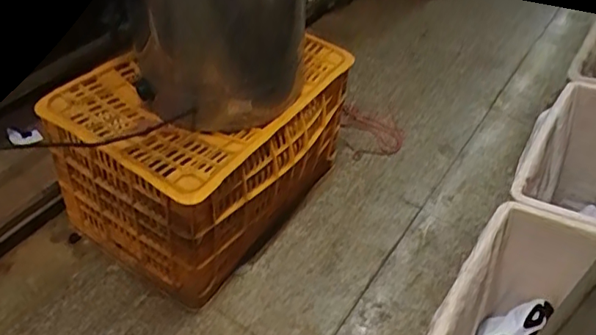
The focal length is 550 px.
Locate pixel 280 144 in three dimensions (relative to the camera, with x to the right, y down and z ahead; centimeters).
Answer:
(-4.2, -5.4, 129.7)

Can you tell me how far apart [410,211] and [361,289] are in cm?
30.6

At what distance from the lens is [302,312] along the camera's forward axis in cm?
136.6

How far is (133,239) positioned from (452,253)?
0.83 m

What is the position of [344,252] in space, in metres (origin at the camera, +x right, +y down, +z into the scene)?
(0.126, 0.229, 1.496)

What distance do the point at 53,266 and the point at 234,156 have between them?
58.7 cm

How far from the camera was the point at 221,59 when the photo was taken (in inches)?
43.85

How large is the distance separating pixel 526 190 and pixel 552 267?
0.15 metres

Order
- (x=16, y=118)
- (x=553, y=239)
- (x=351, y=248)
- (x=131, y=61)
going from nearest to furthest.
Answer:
(x=553, y=239), (x=131, y=61), (x=351, y=248), (x=16, y=118)

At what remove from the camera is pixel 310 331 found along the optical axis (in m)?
1.34

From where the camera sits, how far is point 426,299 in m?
1.45

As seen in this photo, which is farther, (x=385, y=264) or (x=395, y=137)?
(x=395, y=137)

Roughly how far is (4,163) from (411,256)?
3.897 ft

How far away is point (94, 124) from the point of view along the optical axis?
1164mm

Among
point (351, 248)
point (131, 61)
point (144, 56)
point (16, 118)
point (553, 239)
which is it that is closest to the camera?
point (553, 239)

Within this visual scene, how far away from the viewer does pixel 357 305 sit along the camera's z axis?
140.4cm

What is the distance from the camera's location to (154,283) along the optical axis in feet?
4.46

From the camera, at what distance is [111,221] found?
132.0cm

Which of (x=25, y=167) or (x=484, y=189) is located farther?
(x=484, y=189)

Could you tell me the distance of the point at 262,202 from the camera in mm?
1326

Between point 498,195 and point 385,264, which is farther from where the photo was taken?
point 498,195

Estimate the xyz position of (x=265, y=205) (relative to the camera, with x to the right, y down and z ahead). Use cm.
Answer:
(-8.0, 9.2, 135.0)

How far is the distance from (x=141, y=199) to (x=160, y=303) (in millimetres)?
319
